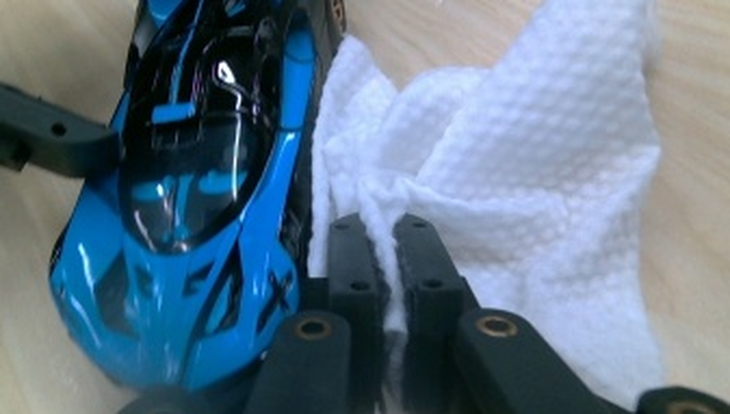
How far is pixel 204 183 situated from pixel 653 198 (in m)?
0.104

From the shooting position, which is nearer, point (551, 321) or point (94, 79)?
point (551, 321)

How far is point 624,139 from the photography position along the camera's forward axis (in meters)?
0.094

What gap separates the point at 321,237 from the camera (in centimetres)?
9.7

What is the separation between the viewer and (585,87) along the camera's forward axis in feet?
0.298

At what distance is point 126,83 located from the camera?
0.434ft

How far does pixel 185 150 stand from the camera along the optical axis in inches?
4.30

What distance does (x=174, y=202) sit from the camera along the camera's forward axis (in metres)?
0.106

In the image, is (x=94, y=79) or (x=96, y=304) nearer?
(x=96, y=304)

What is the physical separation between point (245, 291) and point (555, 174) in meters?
0.068

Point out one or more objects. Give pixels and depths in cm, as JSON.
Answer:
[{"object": "white wipe", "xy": [516, 193], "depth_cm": 9.7}]

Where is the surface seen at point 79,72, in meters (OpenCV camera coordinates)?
(-0.118, -0.055, 0.188)

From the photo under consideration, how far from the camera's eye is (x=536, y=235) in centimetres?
9.3

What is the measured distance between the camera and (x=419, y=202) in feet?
0.314

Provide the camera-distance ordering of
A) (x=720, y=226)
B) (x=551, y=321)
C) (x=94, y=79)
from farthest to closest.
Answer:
1. (x=94, y=79)
2. (x=720, y=226)
3. (x=551, y=321)

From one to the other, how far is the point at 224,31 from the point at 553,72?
81mm

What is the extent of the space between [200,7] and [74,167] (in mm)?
58

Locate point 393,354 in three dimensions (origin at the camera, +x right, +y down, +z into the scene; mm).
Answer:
(5, 25, 78)
